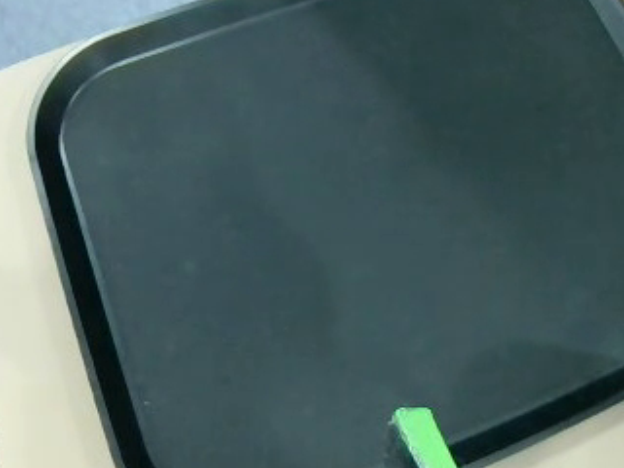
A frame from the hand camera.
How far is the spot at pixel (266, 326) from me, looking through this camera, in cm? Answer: around 32.3 centimetres
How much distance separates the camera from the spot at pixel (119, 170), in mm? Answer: around 340 millimetres
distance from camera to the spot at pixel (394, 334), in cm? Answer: around 32.7 centimetres
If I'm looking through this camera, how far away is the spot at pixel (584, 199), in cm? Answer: around 35.3 centimetres
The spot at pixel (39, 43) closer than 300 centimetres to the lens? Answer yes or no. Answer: yes
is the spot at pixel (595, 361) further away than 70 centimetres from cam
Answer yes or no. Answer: no
